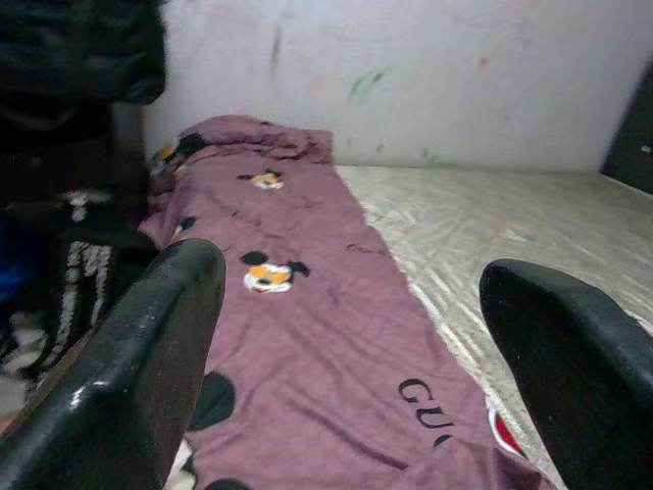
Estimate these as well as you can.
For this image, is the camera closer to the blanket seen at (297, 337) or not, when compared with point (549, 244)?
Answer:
yes
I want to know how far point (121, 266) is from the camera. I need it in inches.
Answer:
39.5
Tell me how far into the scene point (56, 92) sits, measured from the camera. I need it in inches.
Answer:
33.6
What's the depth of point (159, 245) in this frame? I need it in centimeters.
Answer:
108.4
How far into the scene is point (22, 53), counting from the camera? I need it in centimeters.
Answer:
81.3
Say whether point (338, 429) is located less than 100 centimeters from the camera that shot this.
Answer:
yes
